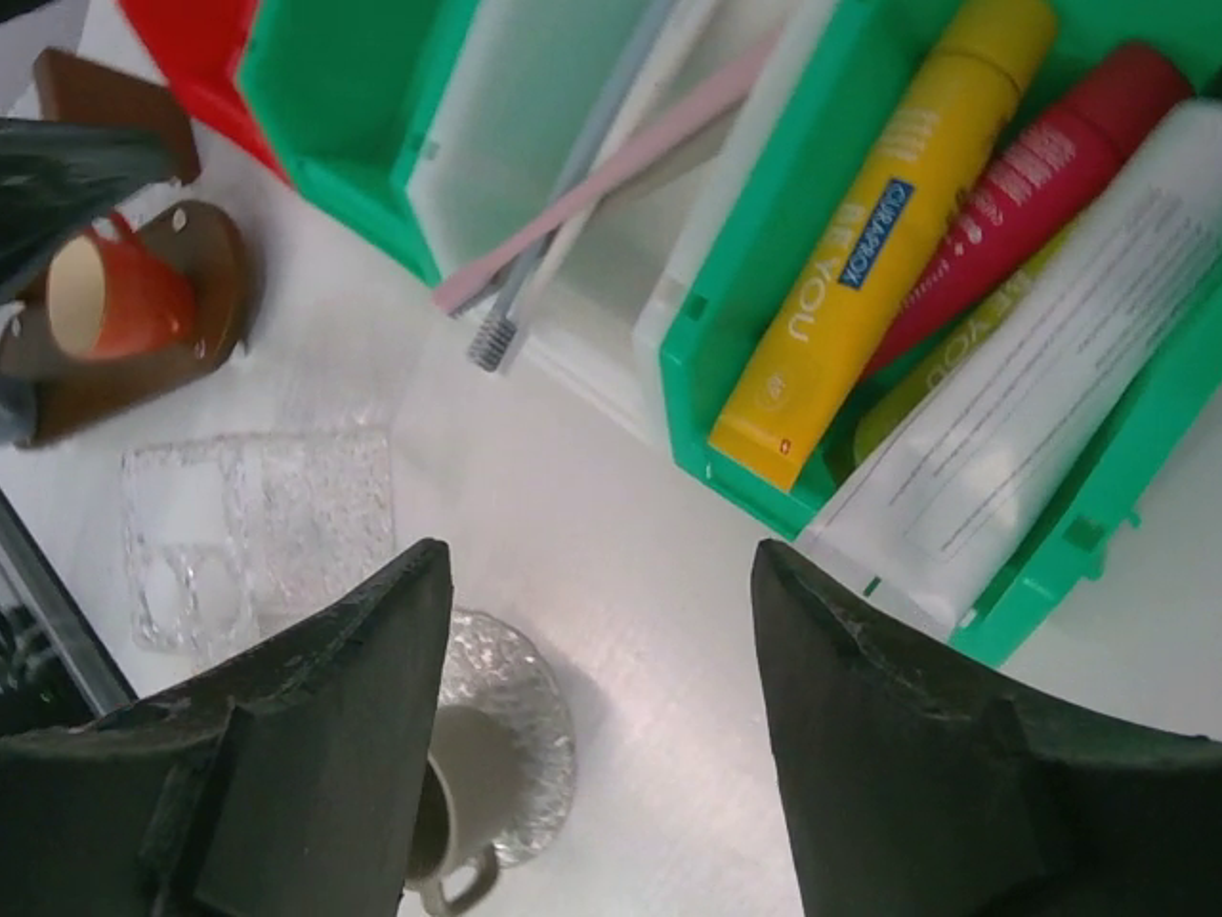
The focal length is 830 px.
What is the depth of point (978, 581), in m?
0.217
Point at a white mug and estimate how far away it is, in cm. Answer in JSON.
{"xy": [470, 778], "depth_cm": 32.8}
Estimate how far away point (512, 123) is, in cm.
29.5
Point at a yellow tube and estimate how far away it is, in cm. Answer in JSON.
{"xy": [927, 161], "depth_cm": 22.1}
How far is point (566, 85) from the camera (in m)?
0.303
